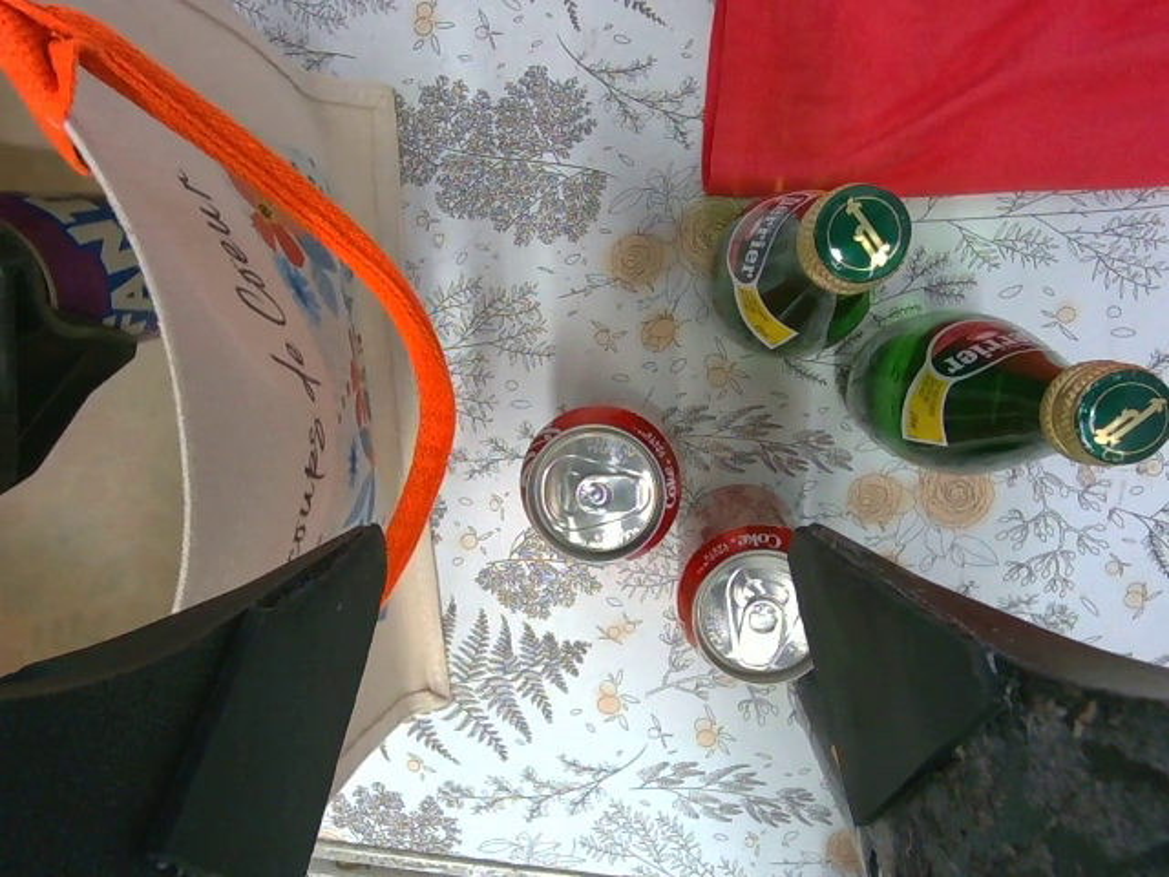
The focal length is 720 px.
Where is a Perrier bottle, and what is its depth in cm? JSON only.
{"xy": [956, 391], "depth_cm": 24.4}
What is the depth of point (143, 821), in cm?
7.1
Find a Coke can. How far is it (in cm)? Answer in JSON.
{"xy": [598, 475], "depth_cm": 27.4}
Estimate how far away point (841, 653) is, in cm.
12.1
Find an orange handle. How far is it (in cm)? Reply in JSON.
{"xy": [46, 41], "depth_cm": 15.4}
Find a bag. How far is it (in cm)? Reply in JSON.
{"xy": [249, 439], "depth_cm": 18.5}
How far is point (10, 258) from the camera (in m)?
0.185
